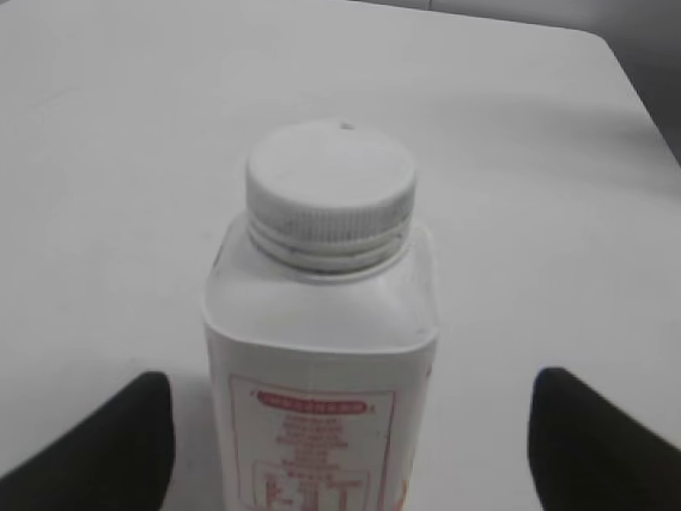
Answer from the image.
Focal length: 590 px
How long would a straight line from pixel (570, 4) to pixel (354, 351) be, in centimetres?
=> Roughly 62.3 centimetres.
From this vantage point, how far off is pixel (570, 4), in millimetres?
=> Roughly 621 millimetres.
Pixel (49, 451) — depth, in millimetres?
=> Roughly 89 millimetres.
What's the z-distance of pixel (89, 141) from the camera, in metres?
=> Roughly 0.364 metres.
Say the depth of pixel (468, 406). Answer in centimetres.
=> Roughly 23.3 centimetres.
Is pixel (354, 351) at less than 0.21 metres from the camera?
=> Yes.
